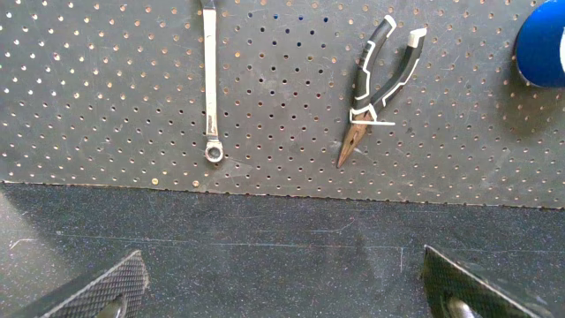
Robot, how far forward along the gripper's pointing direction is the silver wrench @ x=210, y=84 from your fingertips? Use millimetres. About 241 millimetres, forward only.
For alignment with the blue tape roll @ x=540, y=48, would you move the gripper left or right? The answer is right.
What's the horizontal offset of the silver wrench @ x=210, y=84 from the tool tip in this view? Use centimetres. I'd say 8.8 centimetres to the left.
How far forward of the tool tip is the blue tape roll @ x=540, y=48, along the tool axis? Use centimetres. Roughly 24.9 centimetres.
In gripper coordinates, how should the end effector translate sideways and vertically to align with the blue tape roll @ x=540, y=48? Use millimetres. Move 247 millimetres to the right and 47 millimetres up.
